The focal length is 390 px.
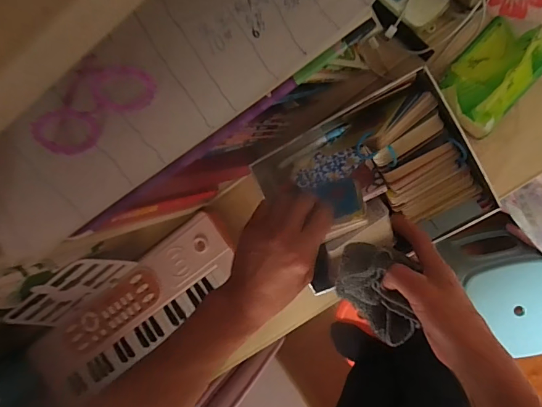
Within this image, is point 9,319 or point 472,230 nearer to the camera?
point 9,319

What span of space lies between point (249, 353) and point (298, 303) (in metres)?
0.107

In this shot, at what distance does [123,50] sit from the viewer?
0.264 metres

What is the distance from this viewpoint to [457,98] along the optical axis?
445mm

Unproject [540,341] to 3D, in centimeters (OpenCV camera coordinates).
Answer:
(74.7, 38.2, 103.2)

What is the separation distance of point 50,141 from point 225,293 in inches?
7.42

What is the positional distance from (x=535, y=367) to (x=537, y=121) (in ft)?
4.077

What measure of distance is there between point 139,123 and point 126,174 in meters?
0.037

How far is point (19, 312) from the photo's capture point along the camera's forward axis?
0.570m

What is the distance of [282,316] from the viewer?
1.985 feet

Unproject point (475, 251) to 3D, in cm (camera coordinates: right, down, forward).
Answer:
(67.3, 15.9, 123.1)

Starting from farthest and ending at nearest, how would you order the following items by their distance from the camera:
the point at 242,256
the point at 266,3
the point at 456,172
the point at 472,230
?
the point at 472,230 → the point at 456,172 → the point at 242,256 → the point at 266,3

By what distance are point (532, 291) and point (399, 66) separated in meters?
0.884

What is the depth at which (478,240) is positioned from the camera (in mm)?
1229

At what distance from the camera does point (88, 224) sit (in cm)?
28.8

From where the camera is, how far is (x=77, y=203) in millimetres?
282

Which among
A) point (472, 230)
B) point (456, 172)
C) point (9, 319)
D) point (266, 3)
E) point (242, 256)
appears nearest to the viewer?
point (266, 3)

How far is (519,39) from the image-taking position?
17.44 inches

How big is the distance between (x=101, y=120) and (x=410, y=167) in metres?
0.338

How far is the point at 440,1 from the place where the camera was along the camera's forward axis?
44.4 centimetres

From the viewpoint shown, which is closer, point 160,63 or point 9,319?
point 160,63

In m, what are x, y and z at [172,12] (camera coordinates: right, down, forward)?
(-0.065, -0.128, 0.259)

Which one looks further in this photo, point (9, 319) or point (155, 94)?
point (9, 319)
